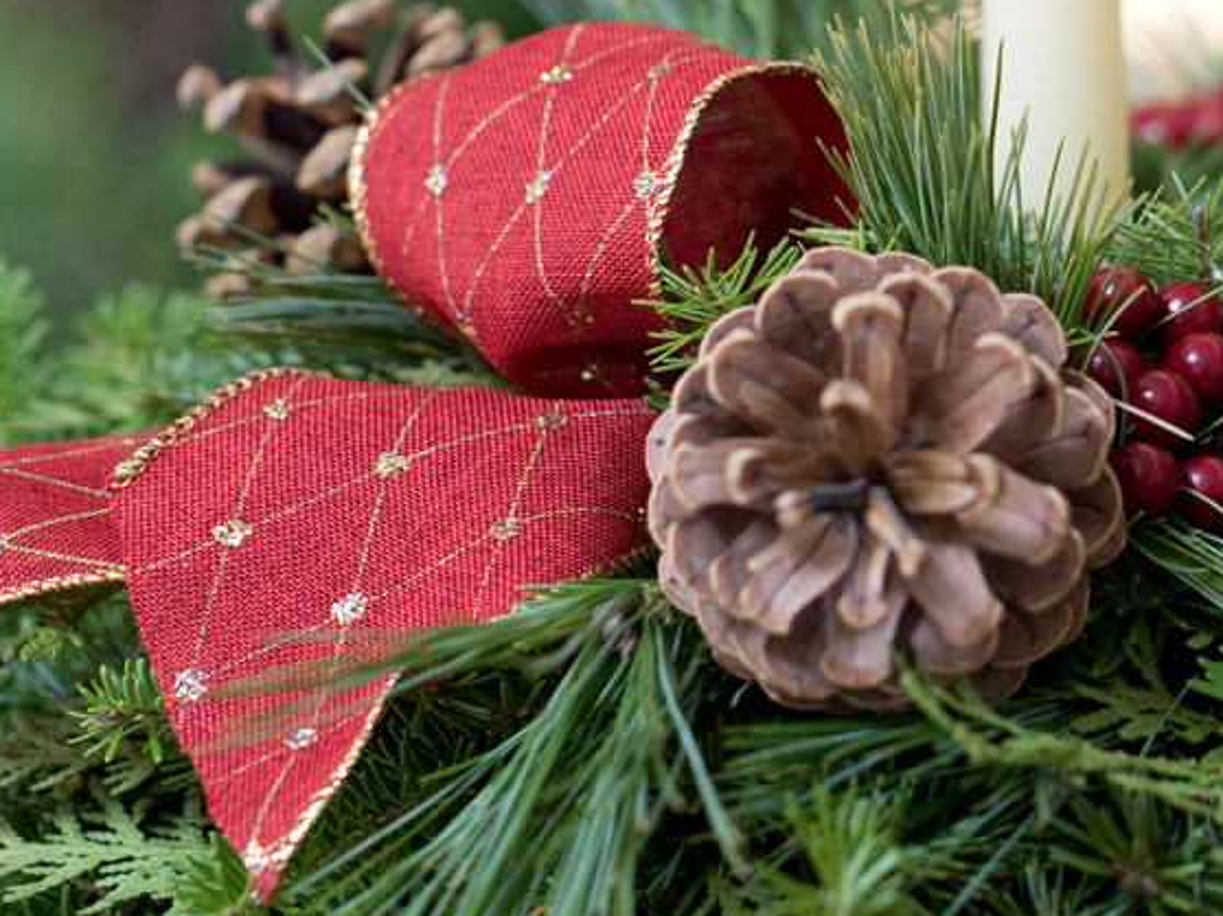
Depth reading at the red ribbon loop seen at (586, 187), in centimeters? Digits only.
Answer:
59.8
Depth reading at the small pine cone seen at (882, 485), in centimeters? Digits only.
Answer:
54.6
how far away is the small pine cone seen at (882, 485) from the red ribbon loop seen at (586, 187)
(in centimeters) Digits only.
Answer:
8.2
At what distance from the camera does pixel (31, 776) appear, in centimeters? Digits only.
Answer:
60.5
